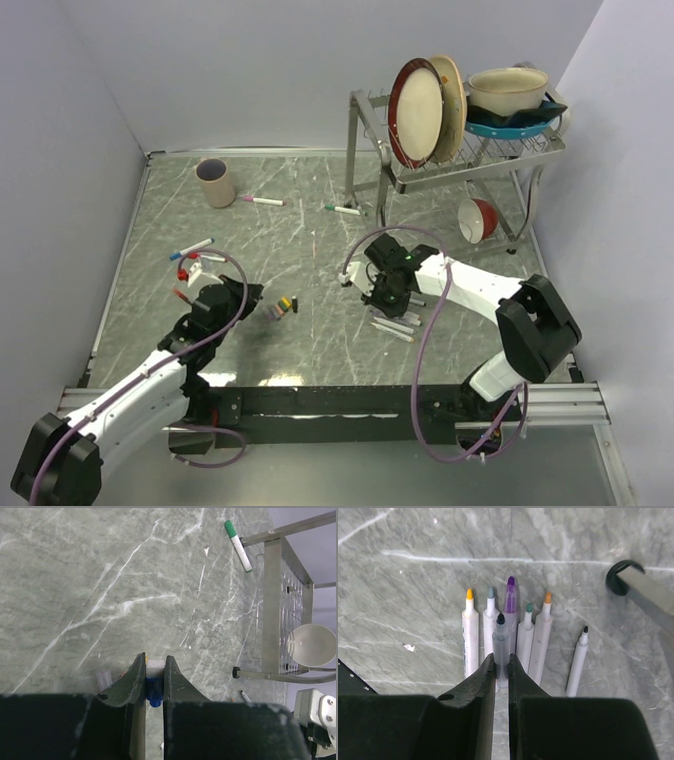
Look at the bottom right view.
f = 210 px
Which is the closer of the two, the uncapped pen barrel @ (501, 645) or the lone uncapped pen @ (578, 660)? The uncapped pen barrel, by the look of it.
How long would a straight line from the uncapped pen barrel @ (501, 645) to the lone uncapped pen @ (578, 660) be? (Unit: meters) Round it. Around 0.09 m, point to point.
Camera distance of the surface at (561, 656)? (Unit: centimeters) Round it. The surface at (561, 656) sits about 19 cm away.
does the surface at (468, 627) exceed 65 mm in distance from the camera yes
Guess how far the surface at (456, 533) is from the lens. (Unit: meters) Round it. It's about 0.13 m away.
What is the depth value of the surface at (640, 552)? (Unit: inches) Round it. Roughly 5 in.
